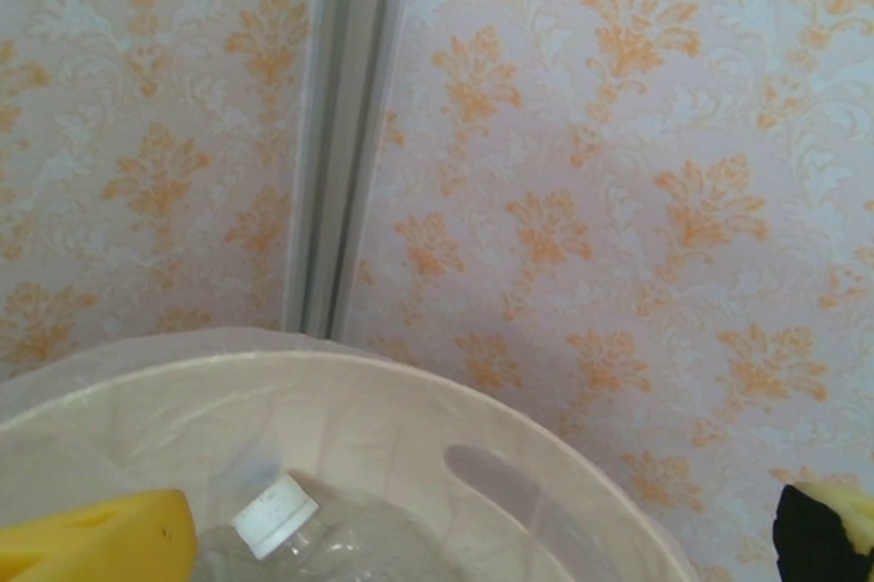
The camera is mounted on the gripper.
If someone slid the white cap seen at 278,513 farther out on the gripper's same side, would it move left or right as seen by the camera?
left
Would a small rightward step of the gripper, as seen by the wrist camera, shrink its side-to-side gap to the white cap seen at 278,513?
no
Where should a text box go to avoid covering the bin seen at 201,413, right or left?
right
